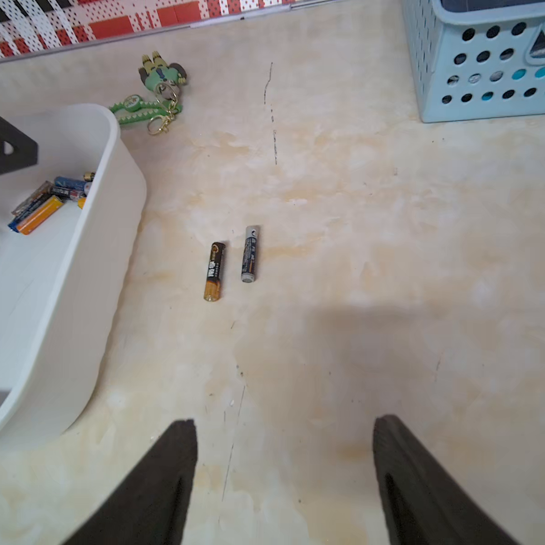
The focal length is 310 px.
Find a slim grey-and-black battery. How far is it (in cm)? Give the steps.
Location: (249, 260)
Endpoints: (247, 282), (252, 225)
Apparent size = √((252 - 247)² + (282 - 225)²) = 57 px
True size ≈ 4.4 cm
Depth = focal length × true size / apparent size = 310 × 4.4 / 57 = 23.9 cm
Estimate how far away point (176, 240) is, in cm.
25.9
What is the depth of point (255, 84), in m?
0.339
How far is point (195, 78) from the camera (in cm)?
36.2
